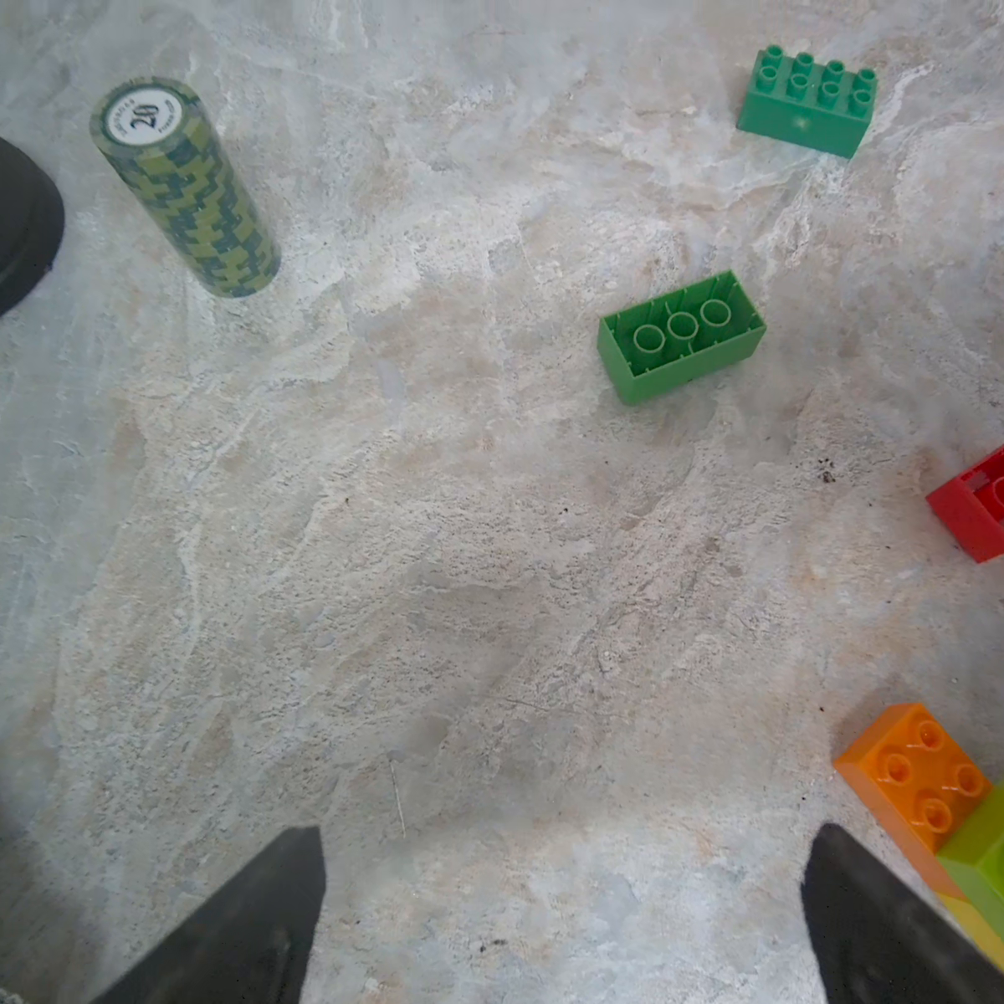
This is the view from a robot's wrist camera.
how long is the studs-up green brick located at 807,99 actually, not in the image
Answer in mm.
62 mm

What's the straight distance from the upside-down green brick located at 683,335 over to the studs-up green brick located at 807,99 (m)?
0.147 m

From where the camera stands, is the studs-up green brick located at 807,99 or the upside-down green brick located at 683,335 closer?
the upside-down green brick

